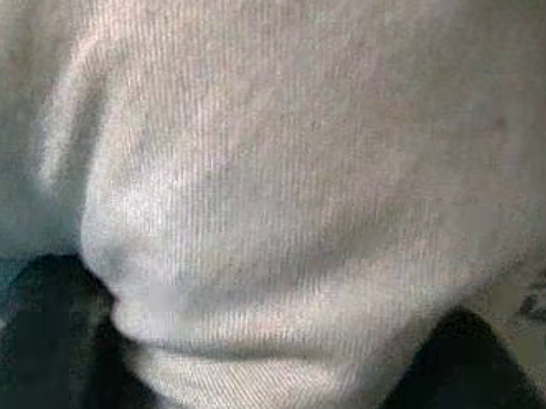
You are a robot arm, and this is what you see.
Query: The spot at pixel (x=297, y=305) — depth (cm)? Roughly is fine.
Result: ~6 cm.
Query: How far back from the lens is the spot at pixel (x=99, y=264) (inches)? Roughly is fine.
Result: ~3 in.
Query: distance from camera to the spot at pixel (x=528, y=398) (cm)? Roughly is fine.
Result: ~7 cm.
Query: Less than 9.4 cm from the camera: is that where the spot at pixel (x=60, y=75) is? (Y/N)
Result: Y.
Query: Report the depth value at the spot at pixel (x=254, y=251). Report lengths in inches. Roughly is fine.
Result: ~2 in.
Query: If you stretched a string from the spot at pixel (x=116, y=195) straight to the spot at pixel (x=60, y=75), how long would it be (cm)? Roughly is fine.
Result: ~1 cm.
